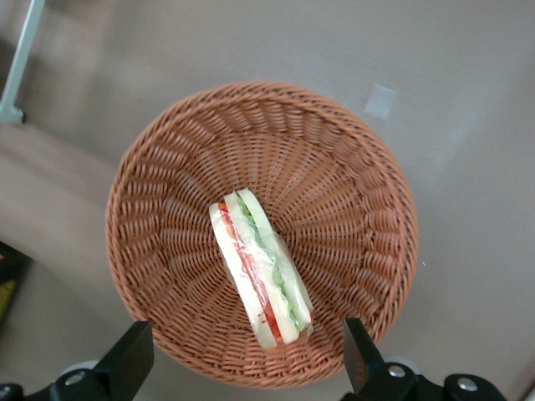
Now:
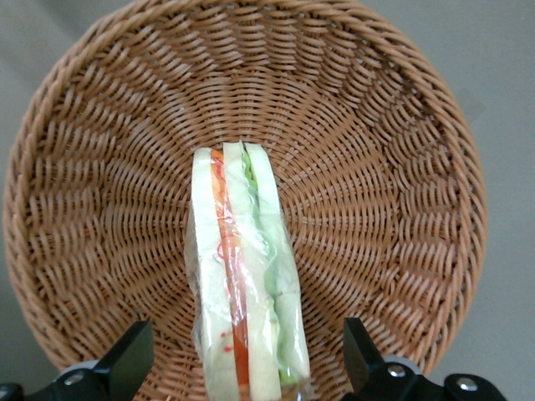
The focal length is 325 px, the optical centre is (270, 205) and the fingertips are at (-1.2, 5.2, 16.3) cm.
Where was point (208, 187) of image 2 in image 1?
[224, 231]
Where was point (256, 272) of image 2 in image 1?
[267, 275]
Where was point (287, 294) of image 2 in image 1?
[288, 281]
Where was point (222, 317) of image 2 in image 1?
[255, 306]
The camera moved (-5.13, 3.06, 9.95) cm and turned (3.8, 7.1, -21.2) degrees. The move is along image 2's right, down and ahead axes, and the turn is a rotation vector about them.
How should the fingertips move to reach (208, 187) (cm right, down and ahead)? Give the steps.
Same point in image 1: (224, 231)
Lens distortion: small
Corrected for the turn = (224, 231) rotated by (-3.8, -7.1, 21.2) degrees = (172, 227)
Disparity in y = 227 - 187 = 40 px
Pixels from centre = 227 - 205 = 22 px
Depth = (focal length * move down - pixels from centre * move ahead) / disparity = (325 * 3.06 - 22 * 9.95) / 40 = (994.5 - 218.9) / 40 = 775.6 / 40 = 19.4 cm
Right of the camera = (x - centre x) * depth / focal length = (208 - 270) * 19.4 / 325 = -3.7 cm
Down from the camera = (y - centre y) * depth / focal length = (187 - 205) * 19.4 / 325 = -1.1 cm
From the fingertips = (right, down, depth) - fingertips = (-3.7, -1.1, 19.4) - (-1.2, 5.2, 16.3) = (-2.5, -6.3, 3.1) cm
Is that point where the fingertips would close? no
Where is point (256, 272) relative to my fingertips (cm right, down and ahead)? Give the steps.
Same point in image 1: (267, 275)
Lens distortion: small
Corrected for the turn = (267, 275) rotated by (-3.8, -7.1, 21.2) degrees = (197, 285)
Disparity in x = 197 - 256 = -59 px
Pixels from centre = 197 - 270 = -73 px
Depth = (focal length * move right - pixels from centre * move ahead) / disparity = (325 * (-5.13) - (-73) * 9.95) / (-59) = (-1667.25 - (-726.35)) / (-59) = -940.9 / (-59) = 15.9 cm
Right of the camera = (x - centre x) * depth / focal length = (256 - 270) * 15.9 / 325 = -0.7 cm
Down from the camera = (y - centre y) * depth / focal length = (272 - 205) * 15.9 / 325 = 3.3 cm
From the fingertips = (right, down, depth) - fingertips = (-0.7, 3.3, 15.9) - (-1.2, 5.2, 16.3) = (0.5, -1.9, -0.4) cm
Is that point where the fingertips would close? no
